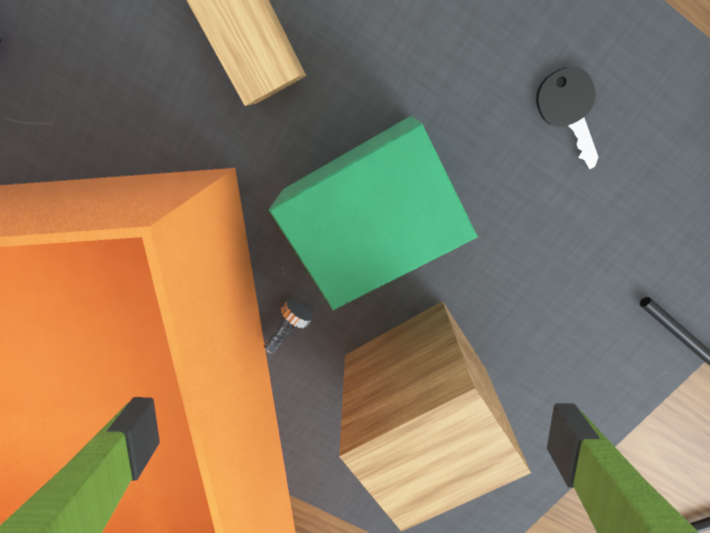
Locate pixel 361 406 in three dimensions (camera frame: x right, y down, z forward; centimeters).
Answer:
(0.3, 5.5, 18.8)

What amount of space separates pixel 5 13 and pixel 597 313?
0.277 meters

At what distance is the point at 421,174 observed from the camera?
16.4 centimetres

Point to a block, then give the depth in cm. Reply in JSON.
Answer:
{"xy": [424, 420], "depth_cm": 16.4}

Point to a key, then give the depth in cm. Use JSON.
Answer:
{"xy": [570, 107], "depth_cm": 18.7}

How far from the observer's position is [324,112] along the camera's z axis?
7.55 inches

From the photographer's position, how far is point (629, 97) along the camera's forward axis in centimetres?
18.8

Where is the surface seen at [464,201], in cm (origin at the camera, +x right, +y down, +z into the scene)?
(4.7, -2.8, 20.5)

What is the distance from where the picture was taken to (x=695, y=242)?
21.0cm

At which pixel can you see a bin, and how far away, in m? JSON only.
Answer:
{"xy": [119, 351], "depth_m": 0.230}

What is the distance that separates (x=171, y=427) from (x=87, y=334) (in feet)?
0.210

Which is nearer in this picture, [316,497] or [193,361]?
[193,361]

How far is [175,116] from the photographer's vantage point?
0.193 meters

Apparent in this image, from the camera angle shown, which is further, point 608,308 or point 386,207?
point 608,308

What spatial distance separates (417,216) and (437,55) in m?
0.066

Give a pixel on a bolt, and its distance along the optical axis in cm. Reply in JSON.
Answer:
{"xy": [292, 319], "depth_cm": 21.0}

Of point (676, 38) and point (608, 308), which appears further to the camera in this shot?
point (608, 308)

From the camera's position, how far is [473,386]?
0.524 ft

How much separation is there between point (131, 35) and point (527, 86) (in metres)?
0.155

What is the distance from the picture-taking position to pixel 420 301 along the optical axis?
22.2 cm

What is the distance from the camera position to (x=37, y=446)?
0.826 feet
